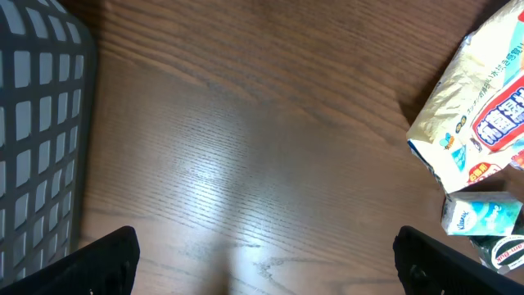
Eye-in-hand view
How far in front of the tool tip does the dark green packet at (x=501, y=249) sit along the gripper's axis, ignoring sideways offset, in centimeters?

18.1 cm

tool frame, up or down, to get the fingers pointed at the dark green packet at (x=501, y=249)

down

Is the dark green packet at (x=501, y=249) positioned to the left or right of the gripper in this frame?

right

